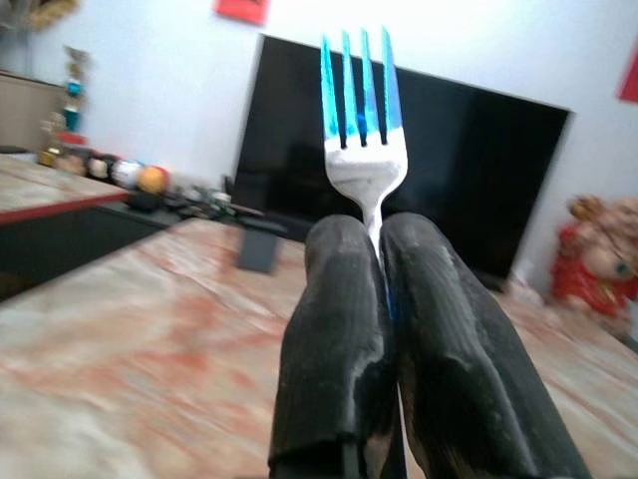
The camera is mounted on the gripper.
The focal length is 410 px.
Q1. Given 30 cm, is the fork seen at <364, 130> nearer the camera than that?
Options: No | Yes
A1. Yes

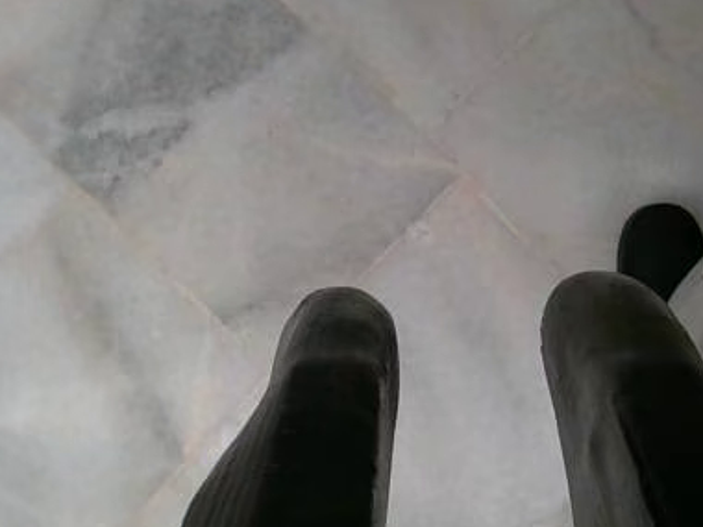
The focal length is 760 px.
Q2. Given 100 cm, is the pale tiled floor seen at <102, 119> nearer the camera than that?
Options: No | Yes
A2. Yes

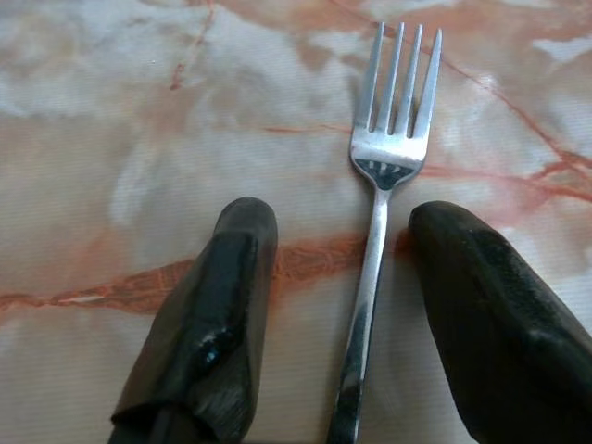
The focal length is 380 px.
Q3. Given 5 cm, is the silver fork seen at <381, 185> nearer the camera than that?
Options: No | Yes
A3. No

